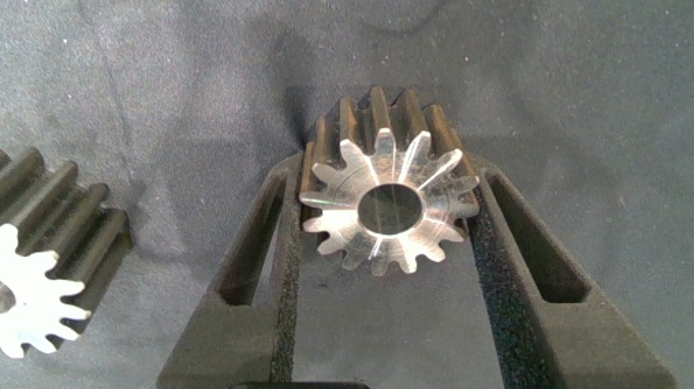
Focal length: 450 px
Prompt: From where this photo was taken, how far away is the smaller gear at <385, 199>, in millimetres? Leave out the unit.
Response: 108

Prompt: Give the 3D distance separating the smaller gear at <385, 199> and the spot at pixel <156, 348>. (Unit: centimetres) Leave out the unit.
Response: 10.6

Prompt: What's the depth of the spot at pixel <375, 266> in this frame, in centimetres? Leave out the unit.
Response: 11.3

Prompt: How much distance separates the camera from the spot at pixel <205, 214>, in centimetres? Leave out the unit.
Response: 12.5

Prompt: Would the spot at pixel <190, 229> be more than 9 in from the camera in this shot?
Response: No

